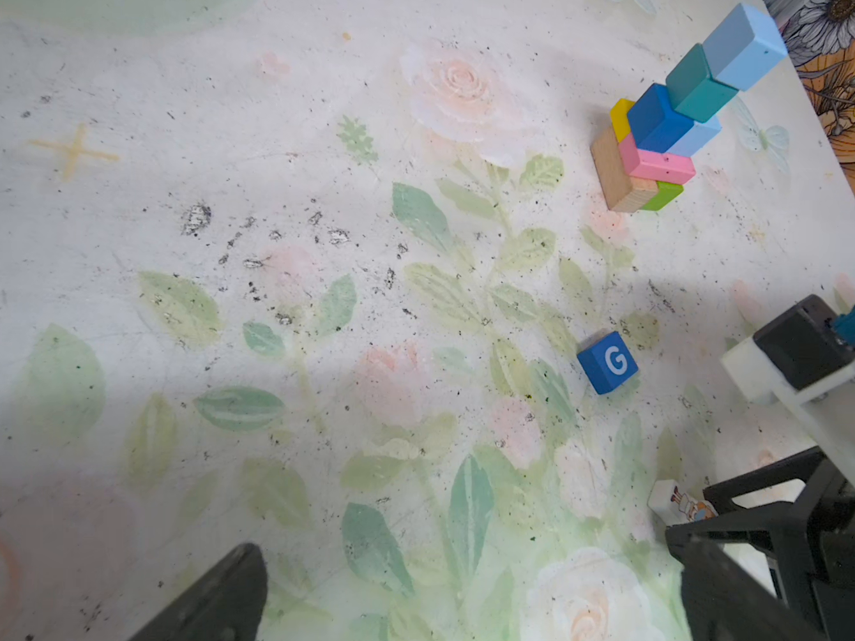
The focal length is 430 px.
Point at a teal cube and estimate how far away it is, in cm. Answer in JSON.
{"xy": [698, 94], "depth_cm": 29.2}
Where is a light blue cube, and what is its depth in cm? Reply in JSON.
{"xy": [745, 46], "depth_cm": 26.1}
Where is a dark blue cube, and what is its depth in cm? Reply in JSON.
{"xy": [609, 366], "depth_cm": 28.2}
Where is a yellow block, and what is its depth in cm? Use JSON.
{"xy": [622, 129], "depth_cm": 33.8}
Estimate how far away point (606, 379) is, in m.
0.28
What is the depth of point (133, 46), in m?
0.24
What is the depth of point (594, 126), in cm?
38.7
